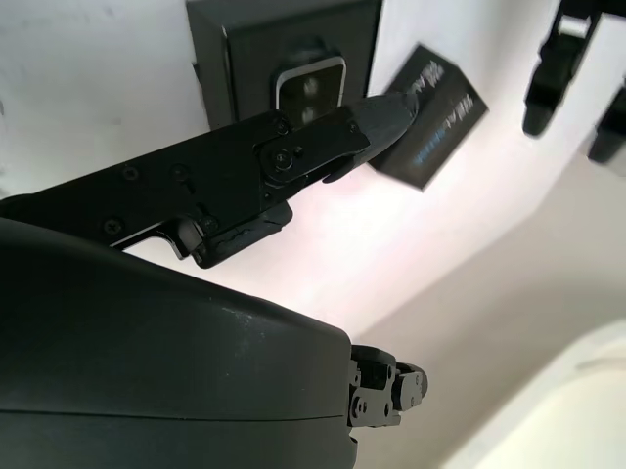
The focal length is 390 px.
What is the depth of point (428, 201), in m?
0.49
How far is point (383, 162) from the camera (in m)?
0.31
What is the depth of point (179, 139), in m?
0.22
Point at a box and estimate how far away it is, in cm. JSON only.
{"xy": [261, 49], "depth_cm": 16.1}
